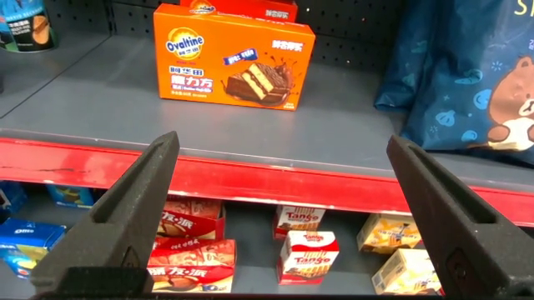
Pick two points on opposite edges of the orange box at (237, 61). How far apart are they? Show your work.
True span ≈ 17.2 cm
Opposite edges: (156, 49), (306, 72)
Span in the image = sqrt((306 - 156)^2 + (72 - 49)^2) = 152 px
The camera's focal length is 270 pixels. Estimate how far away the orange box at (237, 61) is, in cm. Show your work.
Distance = focal length * true span / span in the image = 270 * 17.2 / 152 = 30.6 cm
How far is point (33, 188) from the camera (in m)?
0.632
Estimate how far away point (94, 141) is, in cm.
26.6
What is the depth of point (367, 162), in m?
0.296
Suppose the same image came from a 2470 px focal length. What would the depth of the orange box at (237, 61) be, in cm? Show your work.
Distance = focal length * true span / span in the image = 2470 * 17.2 / 152 = 279.5 cm
